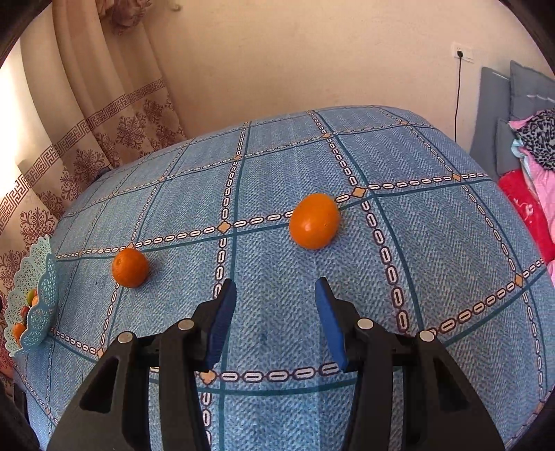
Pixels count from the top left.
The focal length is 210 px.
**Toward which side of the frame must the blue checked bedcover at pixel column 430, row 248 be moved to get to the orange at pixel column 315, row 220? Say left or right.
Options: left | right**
left

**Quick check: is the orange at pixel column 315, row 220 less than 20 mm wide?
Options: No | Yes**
No

